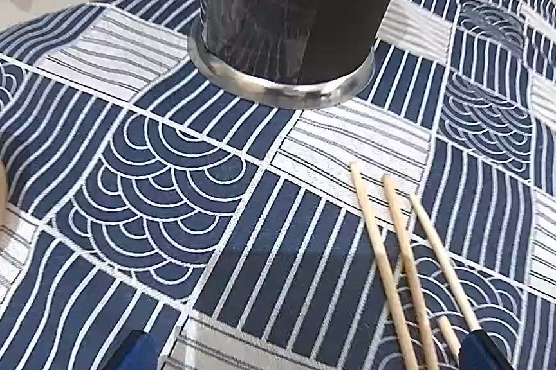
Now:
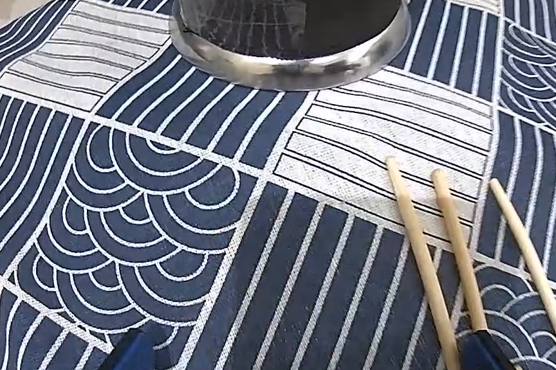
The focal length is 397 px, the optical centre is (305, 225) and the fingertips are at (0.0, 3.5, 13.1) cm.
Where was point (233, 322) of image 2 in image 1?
[235, 266]
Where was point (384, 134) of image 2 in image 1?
[349, 146]
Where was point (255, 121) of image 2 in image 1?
[257, 127]
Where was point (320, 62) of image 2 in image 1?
[304, 89]
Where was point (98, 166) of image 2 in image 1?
[133, 144]
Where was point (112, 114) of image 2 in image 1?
[147, 106]
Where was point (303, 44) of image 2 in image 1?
[297, 74]
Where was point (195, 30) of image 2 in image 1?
[213, 51]
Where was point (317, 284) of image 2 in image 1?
[297, 244]
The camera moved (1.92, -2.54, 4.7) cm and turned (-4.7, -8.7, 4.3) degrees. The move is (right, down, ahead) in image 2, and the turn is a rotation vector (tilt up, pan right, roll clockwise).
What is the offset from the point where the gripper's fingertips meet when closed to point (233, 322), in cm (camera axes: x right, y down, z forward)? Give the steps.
Match in image 1: (235, 266)
Lens distortion: small
Corrected for the turn = (235, 266) rotated by (4.7, 8.7, -4.3) degrees = (298, 236)
Disparity in y = 236 - 322 = -86 px
Pixels from centre = 236 - 225 = 11 px
Depth = (focal length * move down - pixels from centre * move ahead) / disparity = (397 * (-2.54) - 11 * 4.7) / (-86) = (-1008.38 - 51.7) / (-86) = -1060.08 / (-86) = 12.3 cm
Right of the camera = (x - centre x) * depth / focal length = (233 - 305) * 12.3 / 397 = -2.2 cm
Down from the camera = (y - centre y) * depth / focal length = (322 - 225) * 12.3 / 397 = 3.0 cm
Offset = (right, down, depth) - fingertips = (-2.2, 3.0, 12.3) - (0.0, 3.5, 13.1) = (-2.2, -0.5, -0.8) cm
Between the fingers? maybe
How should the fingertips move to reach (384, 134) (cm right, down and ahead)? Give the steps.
Match in image 1: (349, 146)
Lens distortion: small
Corrected for the turn = (349, 146) rotated by (4.7, 8.7, -4.3) degrees = (405, 103)
Disparity in y = 103 - 134 = -31 px
Pixels from centre = 103 - 225 = -122 px
Depth = (focal length * move down - pixels from centre * move ahead) / disparity = (397 * (-2.54) - (-122) * 4.7) / (-31) = (-1008.38 - (-573.4)) / (-31) = -434.98 / (-31) = 14.0 cm
Right of the camera ≈ 2.9 cm
Down from the camera ≈ -3.4 cm
Offset = (right, down, depth) - fingertips = (2.9, -3.4, 14.0) - (0.0, 3.5, 13.1) = (2.9, -6.9, 0.9) cm
Between the fingers? no
